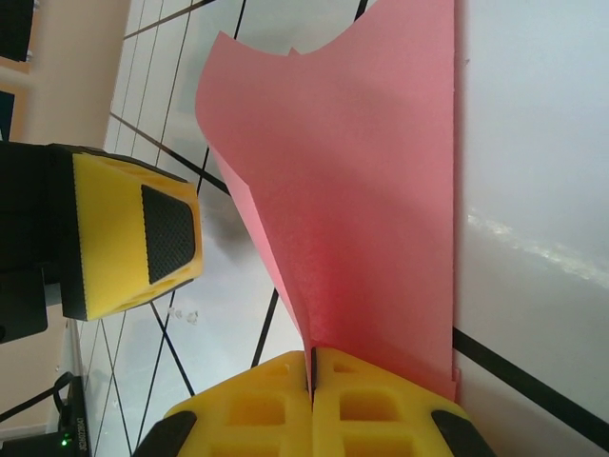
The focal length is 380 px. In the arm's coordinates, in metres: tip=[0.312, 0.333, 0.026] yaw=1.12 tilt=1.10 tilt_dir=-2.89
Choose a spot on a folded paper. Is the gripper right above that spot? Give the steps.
Folded paper: pixel (352, 190)
Spot straight below the gripper: (348, 368)
Gap right in the picture: about 0.008 m
Gap up in the picture: about 0.048 m
Picture right, in the arm's axes = (cos(yaw), sin(yaw)) = (cos(1.12), sin(1.12)) = (0.436, 0.900)
Picture up, in the arm's axes = (-sin(yaw), cos(yaw)) = (-0.900, 0.436)
Move = gap right * picture right + gap up * picture up = 0.008 * (0.436, 0.900) + 0.048 * (-0.900, 0.436) = (-0.040, 0.028) m
Target = tip + move = (0.312, 0.333) + (-0.040, 0.028) = (0.272, 0.361) m
Distance to move = sqrt((-0.040)^2 + 0.028^2) = 0.049 m
Lined up (within 0.02 m)? 0.049 >= 0.02, so no
